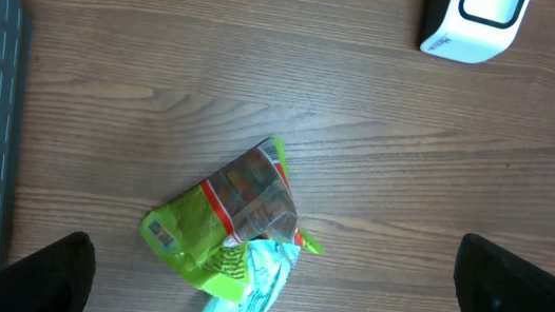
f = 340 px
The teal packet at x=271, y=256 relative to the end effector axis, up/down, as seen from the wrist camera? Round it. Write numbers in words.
down by nineteen centimetres
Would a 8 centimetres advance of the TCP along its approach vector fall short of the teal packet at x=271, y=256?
yes
